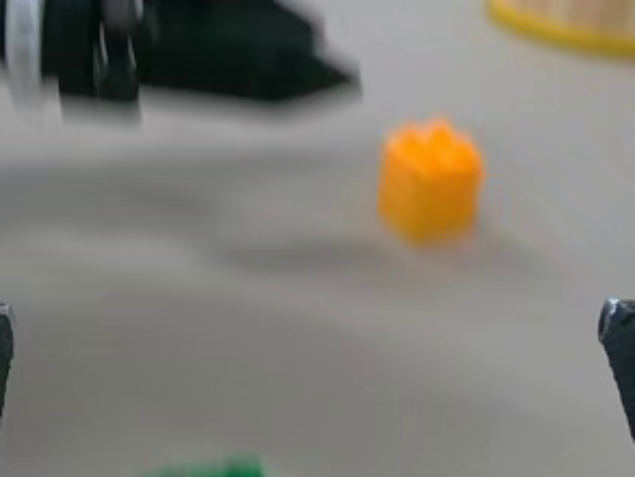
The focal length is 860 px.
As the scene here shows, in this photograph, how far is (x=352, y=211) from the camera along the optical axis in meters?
0.383

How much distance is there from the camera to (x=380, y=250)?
36.2 centimetres

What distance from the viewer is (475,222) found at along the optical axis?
0.390 meters

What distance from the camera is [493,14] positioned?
25.52 inches
